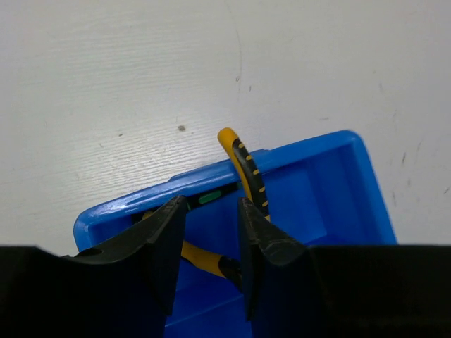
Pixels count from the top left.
If the end effector travels 10 cm straight along where it's pointed, does it stop short of the blue tray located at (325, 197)? Return a boolean.
false

Looking at the gripper, is the blue tray off to its left or its right?
right

